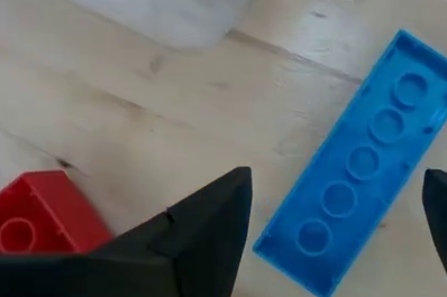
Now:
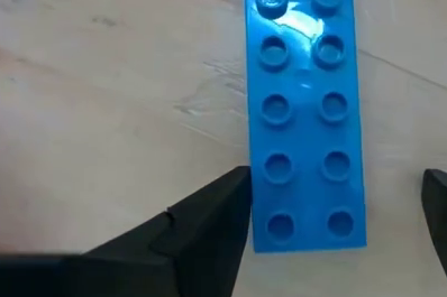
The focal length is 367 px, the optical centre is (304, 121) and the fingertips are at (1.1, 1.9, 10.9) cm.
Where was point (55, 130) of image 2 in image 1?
[184, 168]
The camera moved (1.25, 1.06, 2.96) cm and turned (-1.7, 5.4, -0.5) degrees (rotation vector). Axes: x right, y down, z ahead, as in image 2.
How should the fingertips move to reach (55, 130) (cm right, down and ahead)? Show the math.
In image 1: (184, 168)
Lens distortion: small
Without the rotation = (184, 168) rotated by (1.7, -5.4, 0.5) degrees = (144, 157)
Parallax in x = 144 - 55 = 89 px
Pixels from centre = 144 - 304 = -160 px
Depth = (focal length * move right - pixels from centre * move ahead) / parallax = (367 * 1.25 - (-160) * 2.96) / 89 = (458.75 - (-473.6)) / 89 = 932.35 / 89 = 10.5 cm
Right of the camera = (x - centre x) * depth / focal length = (55 - 304) * 10.5 / 367 = -7.1 cm
Down from the camera = (y - centre y) * depth / focal length = (130 - 121) * 10.5 / 367 = 0.3 cm
Offset = (right, down, depth) - fingertips = (-7.1, 0.3, 10.5) - (1.1, 1.9, 10.9) = (-8.2, -1.6, -0.4) cm
Would the fingertips close on that exact spot? no
